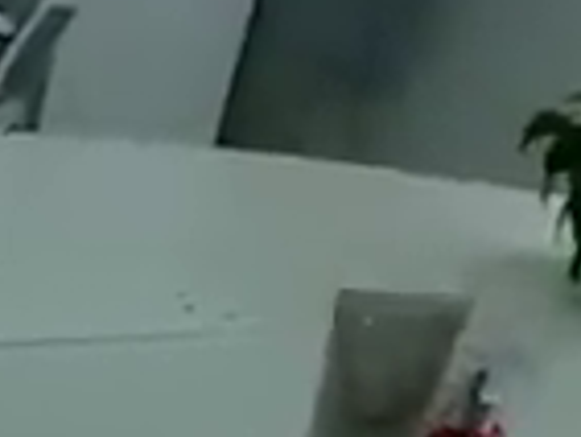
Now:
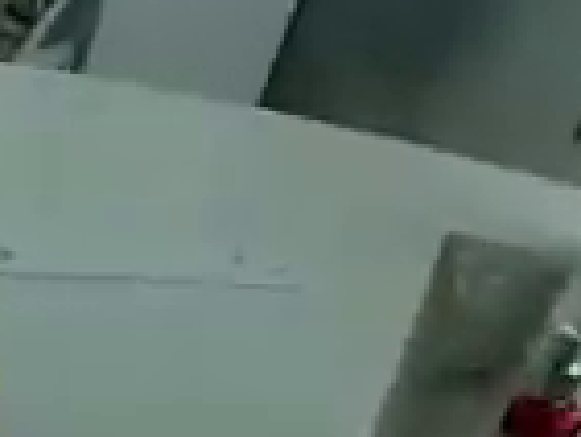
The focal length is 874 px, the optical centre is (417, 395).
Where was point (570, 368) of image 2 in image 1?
[485, 396]
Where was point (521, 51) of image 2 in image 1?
[471, 59]
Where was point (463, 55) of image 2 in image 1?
[415, 68]
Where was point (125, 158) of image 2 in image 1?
[77, 215]
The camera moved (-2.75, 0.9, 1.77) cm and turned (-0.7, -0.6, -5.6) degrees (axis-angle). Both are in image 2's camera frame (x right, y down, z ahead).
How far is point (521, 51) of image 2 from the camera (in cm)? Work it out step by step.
Match in image 1: (471, 59)
Lens distortion: too large to triangulate
Depth by eye ≈ 308.4 cm
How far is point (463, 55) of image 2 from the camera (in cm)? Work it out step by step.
Match in image 1: (415, 68)
Lens distortion: too large to triangulate
Depth by eye ≈ 326.3 cm
